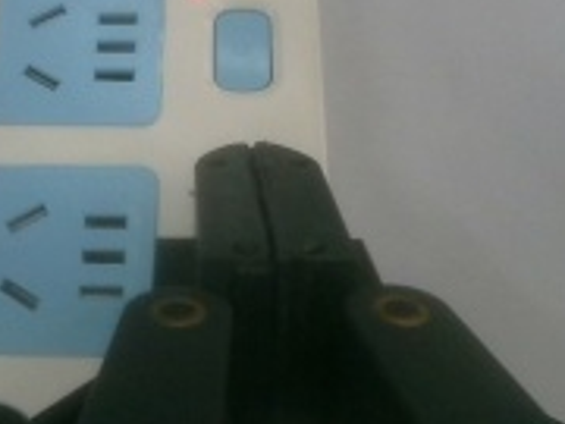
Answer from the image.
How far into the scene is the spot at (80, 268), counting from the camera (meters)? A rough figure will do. 0.12 meters or so.
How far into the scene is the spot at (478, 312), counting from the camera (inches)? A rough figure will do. It's roughly 6 inches from the lens.
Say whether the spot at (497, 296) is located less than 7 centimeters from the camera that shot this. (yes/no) no
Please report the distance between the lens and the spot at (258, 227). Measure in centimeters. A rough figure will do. I'd estimate 9 centimeters.
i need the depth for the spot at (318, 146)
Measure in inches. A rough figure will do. About 5 inches from the camera.
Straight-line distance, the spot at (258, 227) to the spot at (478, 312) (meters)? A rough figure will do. Just about 0.08 meters.
